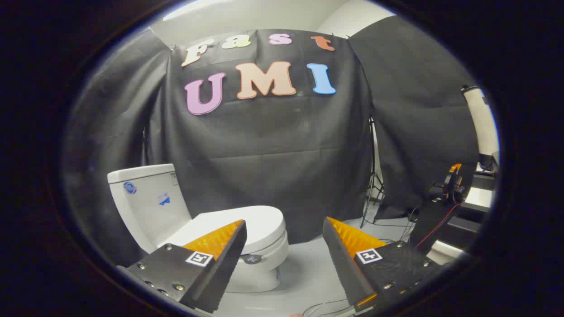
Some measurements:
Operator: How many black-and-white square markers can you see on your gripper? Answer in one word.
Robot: Two
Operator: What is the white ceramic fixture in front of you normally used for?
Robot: It is a toilet, used for disposing of human waste by flushing it away.
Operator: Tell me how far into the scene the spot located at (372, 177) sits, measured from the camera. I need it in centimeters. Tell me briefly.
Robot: That's 98.7 centimetres.
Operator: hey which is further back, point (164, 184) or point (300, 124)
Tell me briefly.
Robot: Point (300, 124) is the farther one.
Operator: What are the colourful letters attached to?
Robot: A black cloth backdrop.
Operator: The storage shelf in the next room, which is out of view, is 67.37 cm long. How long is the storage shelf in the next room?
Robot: The storage shelf in the next room is 67.37 cm long.
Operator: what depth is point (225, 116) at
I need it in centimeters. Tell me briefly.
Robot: It's 84.7 centimetres away.
